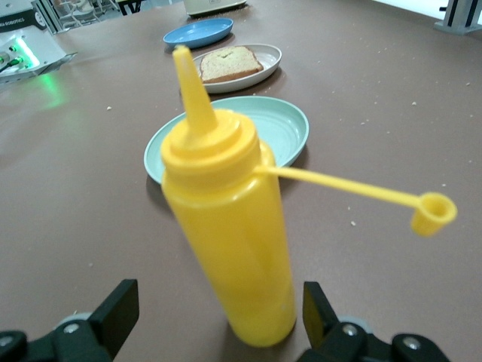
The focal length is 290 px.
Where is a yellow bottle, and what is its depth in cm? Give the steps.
Pixel: (230, 242)
Opposite edges: (178, 221), (268, 175)
Span in pixels = √((268 − 178)² + (221 − 175)²) = 101 px
Physical span ≈ 4.0 cm
Depth = focal length × physical span ÷ span in pixels = 290 × 4.0 ÷ 101 = 11.5 cm
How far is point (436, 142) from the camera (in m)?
0.311
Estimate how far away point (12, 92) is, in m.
0.753
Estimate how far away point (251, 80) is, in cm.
48.5
